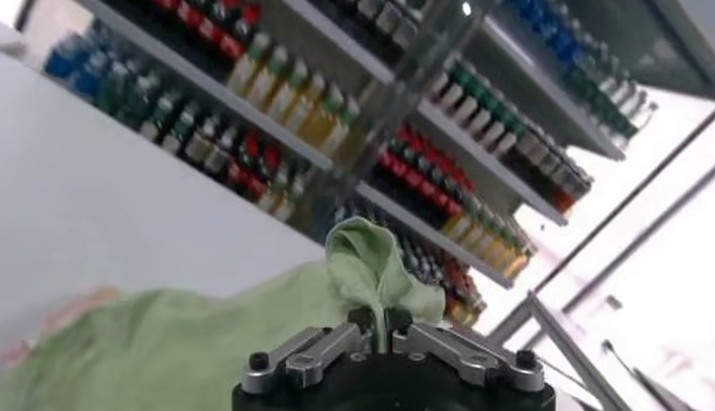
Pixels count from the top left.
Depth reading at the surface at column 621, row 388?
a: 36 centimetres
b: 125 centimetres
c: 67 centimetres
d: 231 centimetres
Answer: b
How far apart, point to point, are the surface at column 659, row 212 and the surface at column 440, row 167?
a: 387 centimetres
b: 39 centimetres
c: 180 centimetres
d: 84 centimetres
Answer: c
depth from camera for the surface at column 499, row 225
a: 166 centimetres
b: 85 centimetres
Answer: a
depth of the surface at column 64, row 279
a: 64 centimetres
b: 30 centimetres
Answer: b
